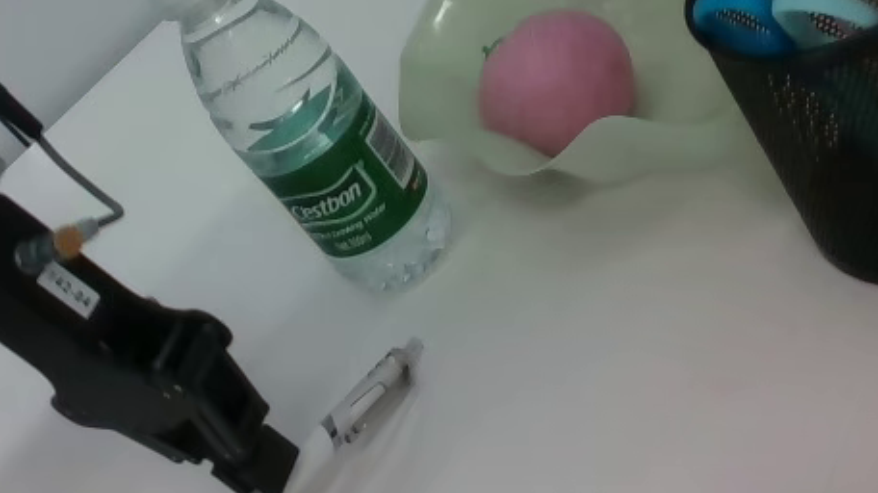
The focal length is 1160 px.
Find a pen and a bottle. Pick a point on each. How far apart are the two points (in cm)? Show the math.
Pen: pixel (374, 393), depth ≈ 45.9 cm
Bottle: pixel (309, 128), depth ≈ 47.0 cm
Gap across the image ≈ 10.7 cm
Depth gap = 47.0 - 45.9 = 1.1 cm
Total distance = √(gap across the image² + depth gap²) = √(10.7² + 1.1²) = 10.8 cm
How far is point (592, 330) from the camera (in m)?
0.431
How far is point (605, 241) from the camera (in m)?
0.461
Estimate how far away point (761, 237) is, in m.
0.416
